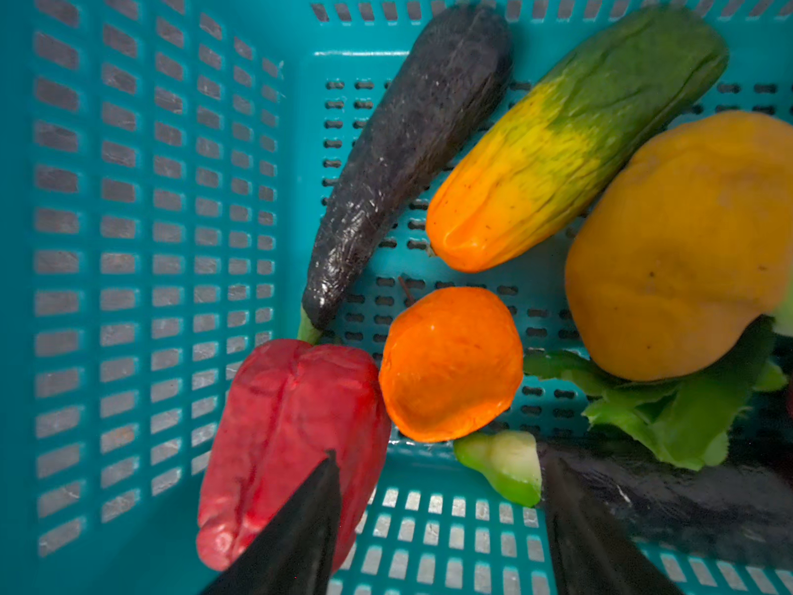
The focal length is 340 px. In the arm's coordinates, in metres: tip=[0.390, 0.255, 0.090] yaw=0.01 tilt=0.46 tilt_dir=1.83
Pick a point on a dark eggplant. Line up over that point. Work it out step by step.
Dark eggplant: pixel (412, 154)
Spot straight below the gripper: (445, 436)
Offset right in the image ≈ -0.014 m
Offset up in the image ≈ 0.098 m
Image right, in the arm's axes = (cos(yaw), sin(yaw)) = (cos(0.01), sin(0.01)) = (1.000, 0.010)
Image up, in the arm's axes = (-sin(yaw), cos(yaw)) = (-0.010, 1.000)
Move = offset right · image right + offset up · image up = -0.014 · (1.000, 0.010) + 0.098 · (-0.010, 1.000) = (-0.015, 0.098) m
Goal = tip + move = (0.390, 0.255) + (-0.015, 0.098) = (0.375, 0.353) m
Distance to move = √((-0.015)² + 0.098²) = 0.099 m
Lined up to begin with (within 0.02 m)? 0.099 ≥ 0.02, so no
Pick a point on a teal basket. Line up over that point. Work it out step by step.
Teal basket: pixel (140, 258)
Spot straight below the gripper: (445, 436)
Offset right in the image ≈ -0.099 m
Offset up in the image ≈ 0.059 m
Image right, in the arm's axes = (cos(yaw), sin(yaw)) = (cos(0.01), sin(0.01)) = (1.000, 0.010)
Image up, in the arm's axes = (-sin(yaw), cos(yaw)) = (-0.010, 1.000)
Move = offset right · image right + offset up · image up = -0.099 · (1.000, 0.010) + 0.059 · (-0.010, 1.000) = (-0.100, 0.058) m
Goal = tip + move = (0.390, 0.255) + (-0.100, 0.058) = (0.290, 0.313) m
Distance to move = √((-0.100)² + 0.058²) = 0.116 m
Lined up to begin with (within 0.02 m)? 0.116 ≥ 0.02, so no
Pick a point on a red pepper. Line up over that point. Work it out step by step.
Red pepper: pixel (290, 438)
Spot straight below the gripper: (445, 436)
Offset right in the image ≈ -0.050 m
Offset up in the image ≈ 0.003 m
Image right, in the arm's axes = (cos(yaw), sin(yaw)) = (cos(0.01), sin(0.01)) = (1.000, 0.010)
Image up, in the arm's axes = (-sin(yaw), cos(yaw)) = (-0.010, 1.000)
Move = offset right · image right + offset up · image up = -0.050 · (1.000, 0.010) + 0.003 · (-0.010, 1.000) = (-0.050, 0.003) m
Goal = tip + move = (0.390, 0.255) + (-0.050, 0.003) = (0.340, 0.258) m
Distance to move = √((-0.050)² + 0.003²) = 0.050 m
Lined up to begin with (within 0.02 m)? 0.050 ≥ 0.02, so no
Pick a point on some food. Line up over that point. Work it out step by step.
Food: pixel (567, 144)
Spot straight below the gripper: (445, 436)
Offset right in the image ≈ 0.042 m
Offset up in the image ≈ 0.097 m
Image right, in the arm's axes = (cos(yaw), sin(yaw)) = (cos(0.01), sin(0.01)) = (1.000, 0.010)
Image up, in the arm's axes = (-sin(yaw), cos(yaw)) = (-0.010, 1.000)
Move = offset right · image right + offset up · image up = 0.042 · (1.000, 0.010) + 0.097 · (-0.010, 1.000) = (0.041, 0.097) m
Goal = tip + move = (0.390, 0.255) + (0.041, 0.097) = (0.431, 0.352) m
Distance to move = √(0.041² + 0.097²) = 0.105 m
Lined up to begin with (within 0.02 m)? 0.105 ≥ 0.02, so no
